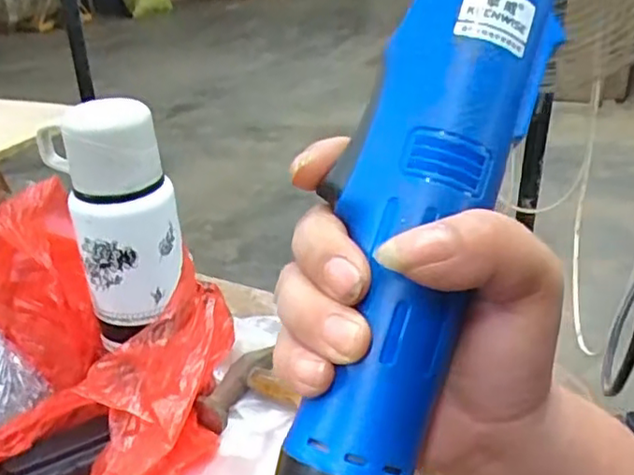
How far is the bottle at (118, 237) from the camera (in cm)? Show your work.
Edge pixels: (83, 101), (157, 317)
Physical size ~ 16.9 cm
Size in the image = sqrt((157 - 83)**2 + (317 - 101)**2) = 228 px
Focal length ~ 640 px
Distance = focal length * physical size / size in the image = 640 * 16.9 / 228 = 47.4 cm
